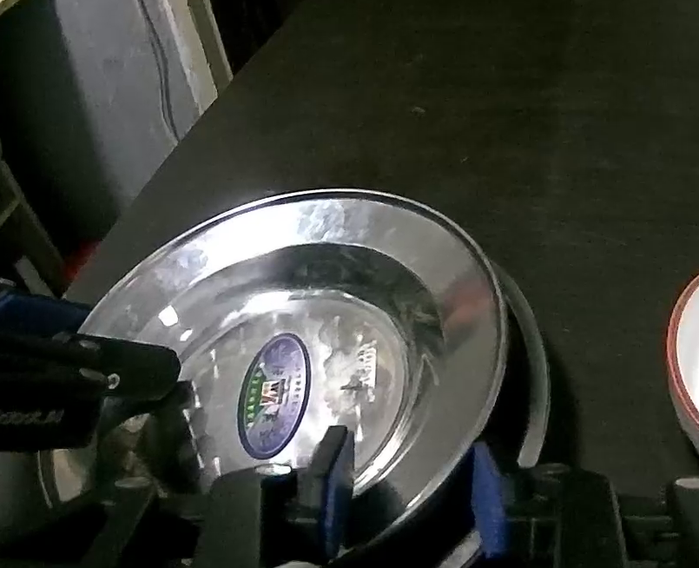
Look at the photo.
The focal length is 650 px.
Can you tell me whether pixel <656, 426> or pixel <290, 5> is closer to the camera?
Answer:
pixel <656, 426>
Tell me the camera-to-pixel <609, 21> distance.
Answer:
38.9 cm
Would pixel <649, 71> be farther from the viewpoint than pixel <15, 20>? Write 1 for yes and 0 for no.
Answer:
0
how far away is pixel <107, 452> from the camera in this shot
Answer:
19.7 cm
